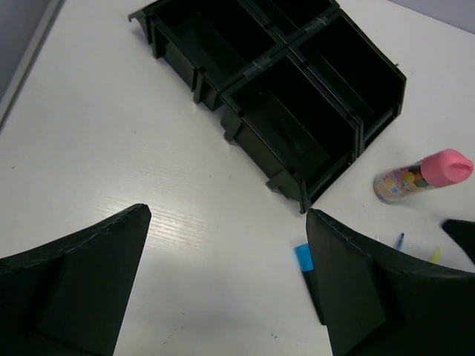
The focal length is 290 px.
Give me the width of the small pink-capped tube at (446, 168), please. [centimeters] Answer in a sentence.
A grasp on the small pink-capped tube at (446, 168) requires a jaw opening of about 3.7 centimeters.
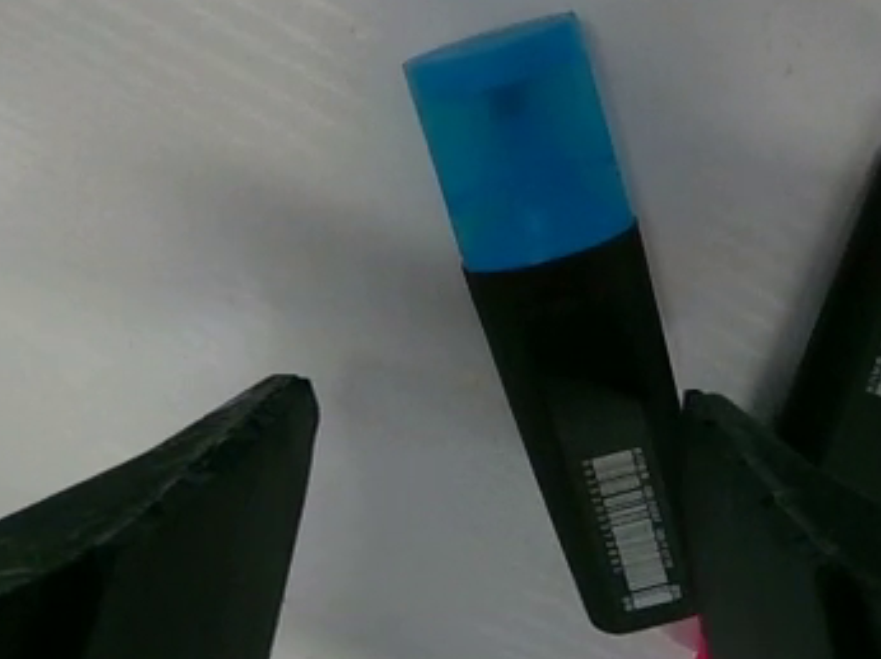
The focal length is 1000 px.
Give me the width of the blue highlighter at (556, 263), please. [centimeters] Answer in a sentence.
A grasp on the blue highlighter at (556, 263) requires a jaw opening of about 2.6 centimeters.
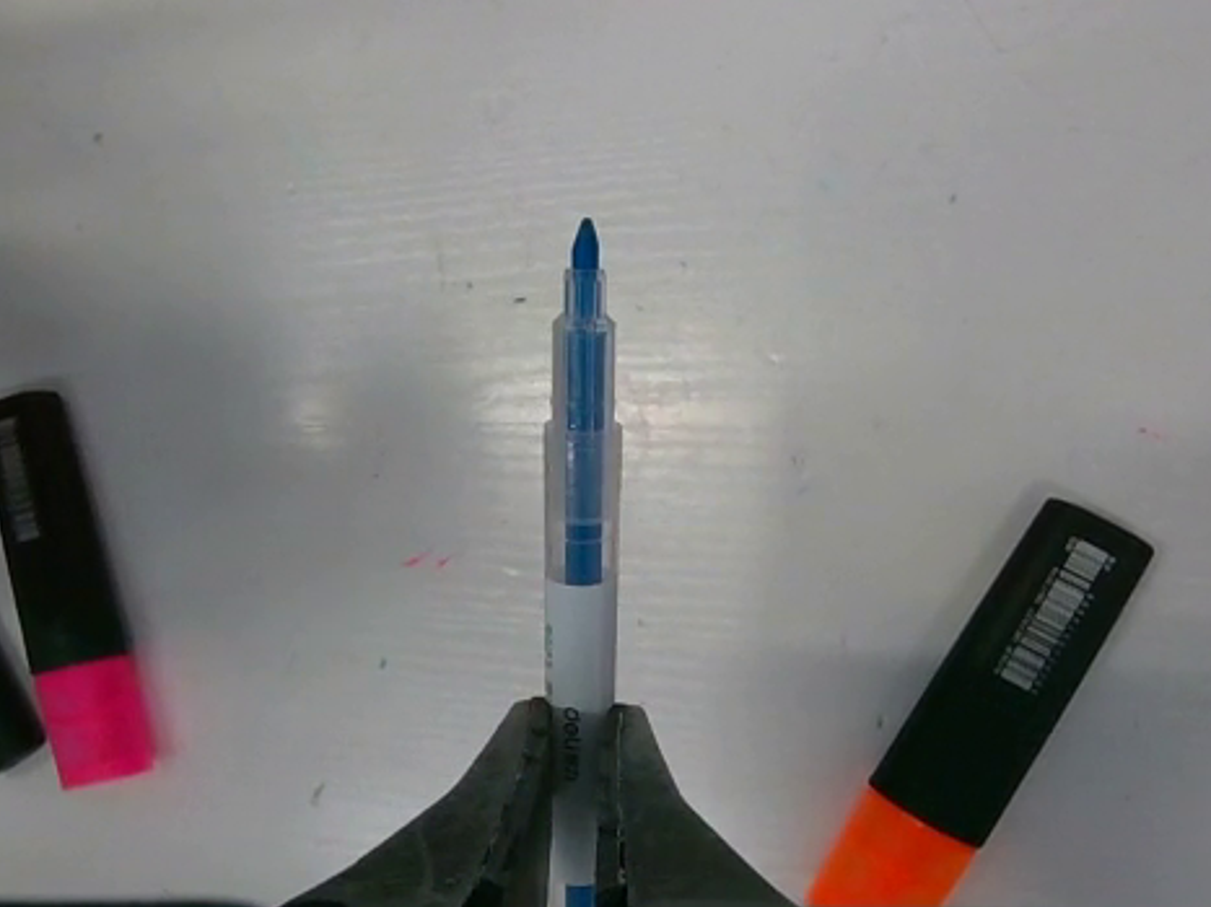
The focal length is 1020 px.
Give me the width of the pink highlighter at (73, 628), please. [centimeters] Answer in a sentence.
A grasp on the pink highlighter at (73, 628) requires a jaw opening of about 2.4 centimeters.
